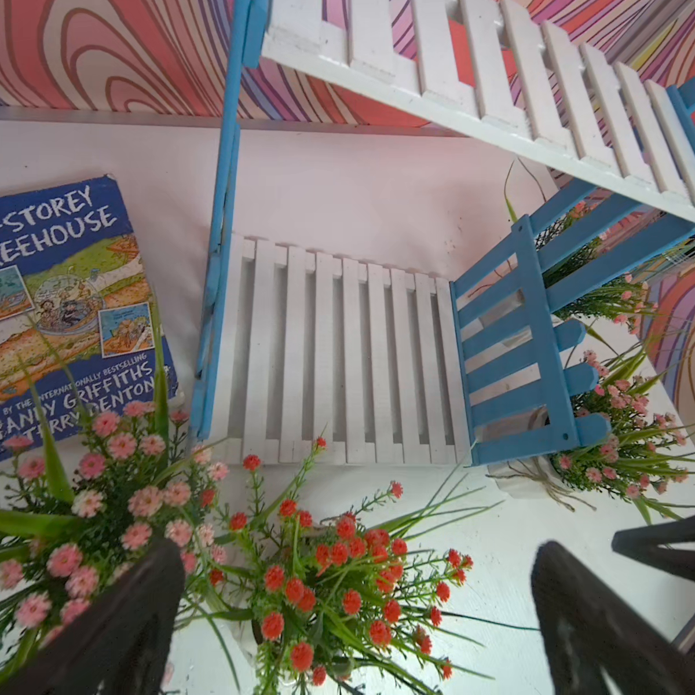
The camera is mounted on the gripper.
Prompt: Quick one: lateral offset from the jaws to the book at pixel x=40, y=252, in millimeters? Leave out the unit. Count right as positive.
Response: -252

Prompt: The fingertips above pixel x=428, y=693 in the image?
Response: yes

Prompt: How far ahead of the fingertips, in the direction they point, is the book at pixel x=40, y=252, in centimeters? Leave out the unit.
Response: 24.8

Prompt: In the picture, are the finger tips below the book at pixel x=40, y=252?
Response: yes

